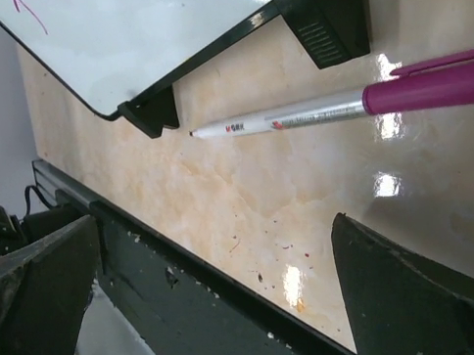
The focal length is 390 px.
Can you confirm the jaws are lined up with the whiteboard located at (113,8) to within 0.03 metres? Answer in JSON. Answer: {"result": false}
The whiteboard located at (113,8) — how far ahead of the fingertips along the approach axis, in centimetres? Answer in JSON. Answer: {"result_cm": 9.5}
